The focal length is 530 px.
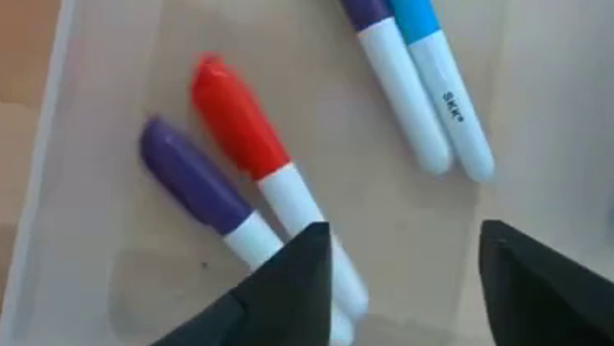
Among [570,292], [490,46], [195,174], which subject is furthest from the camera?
[490,46]

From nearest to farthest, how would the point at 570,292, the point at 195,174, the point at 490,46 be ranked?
the point at 570,292
the point at 195,174
the point at 490,46

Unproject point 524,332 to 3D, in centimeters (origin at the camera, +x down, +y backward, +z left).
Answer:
(2.7, -8.7, -3.7)

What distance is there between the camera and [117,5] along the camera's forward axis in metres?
0.16

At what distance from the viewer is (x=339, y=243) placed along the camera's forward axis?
171 mm

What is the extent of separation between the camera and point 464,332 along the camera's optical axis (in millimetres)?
178

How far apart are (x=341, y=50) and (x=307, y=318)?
108mm

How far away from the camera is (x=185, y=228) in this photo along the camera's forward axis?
164 millimetres

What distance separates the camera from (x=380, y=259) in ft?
0.57

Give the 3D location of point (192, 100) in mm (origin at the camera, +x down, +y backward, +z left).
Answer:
(-21, -162, 33)

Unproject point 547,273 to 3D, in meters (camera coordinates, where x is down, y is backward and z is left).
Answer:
(0.016, -0.080, -0.038)

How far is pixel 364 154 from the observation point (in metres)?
0.17

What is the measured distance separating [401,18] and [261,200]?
0.07 m

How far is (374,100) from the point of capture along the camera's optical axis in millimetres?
171

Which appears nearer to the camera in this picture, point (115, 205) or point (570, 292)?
point (570, 292)

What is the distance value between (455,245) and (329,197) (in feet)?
0.15

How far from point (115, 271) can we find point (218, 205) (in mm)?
37

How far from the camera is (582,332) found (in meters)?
0.07

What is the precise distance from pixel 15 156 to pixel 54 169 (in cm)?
1.1

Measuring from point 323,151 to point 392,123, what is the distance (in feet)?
0.08

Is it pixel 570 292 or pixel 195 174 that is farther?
pixel 195 174

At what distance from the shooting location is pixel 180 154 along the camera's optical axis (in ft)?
0.51
